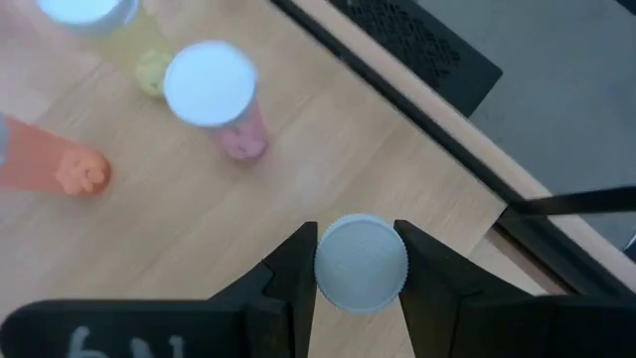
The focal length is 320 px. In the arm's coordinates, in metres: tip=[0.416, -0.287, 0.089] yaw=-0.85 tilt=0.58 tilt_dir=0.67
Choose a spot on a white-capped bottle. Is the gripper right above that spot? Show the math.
White-capped bottle: pixel (360, 264)
Where the gripper would land: (355, 234)
Error right in the image ≈ -0.002 m
Error up in the image ≈ -0.009 m
Image right, in the arm's axes = (cos(yaw), sin(yaw)) = (cos(-0.85), sin(-0.85)) = (0.660, -0.751)
Image up, in the arm's axes = (-sin(yaw), cos(yaw)) = (0.751, 0.660)
Move = error right × image right + error up × image up = -0.002 × (0.660, -0.751) + (-0.009) × (0.751, 0.660) = (-0.008, -0.004) m
New position = tip + move = (0.416, -0.287) + (-0.008, -0.004) = (0.408, -0.291) m
Distance to move = √((-0.008)² + (-0.004)²) = 0.009 m
Lined up (within 0.02 m)? 0.009 < 0.02, so yes
